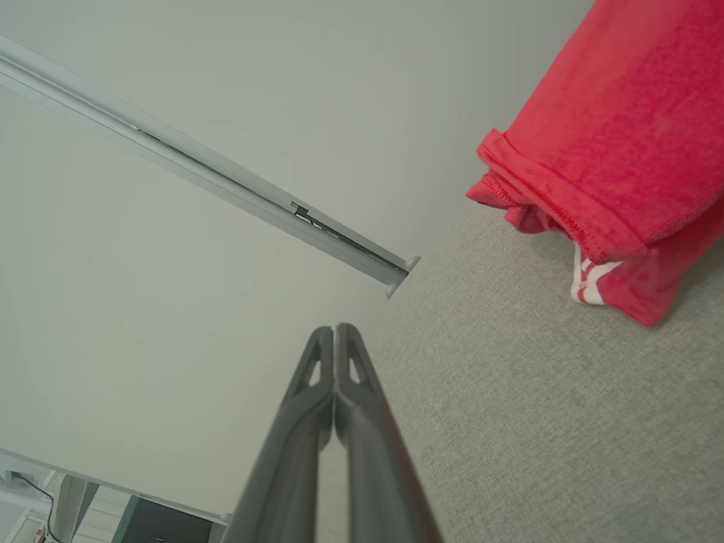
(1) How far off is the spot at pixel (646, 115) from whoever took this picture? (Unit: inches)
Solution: About 6.5 inches.
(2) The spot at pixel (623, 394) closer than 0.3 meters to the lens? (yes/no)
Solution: Yes.
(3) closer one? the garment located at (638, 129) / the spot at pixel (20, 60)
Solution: The garment located at (638, 129) is the nearer one.
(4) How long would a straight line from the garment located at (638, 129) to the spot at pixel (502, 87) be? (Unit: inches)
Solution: About 22.7 inches, straight-line.
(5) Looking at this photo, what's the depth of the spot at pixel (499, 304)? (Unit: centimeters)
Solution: 27.0 centimeters.
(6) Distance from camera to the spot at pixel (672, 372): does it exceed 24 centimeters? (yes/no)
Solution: No.
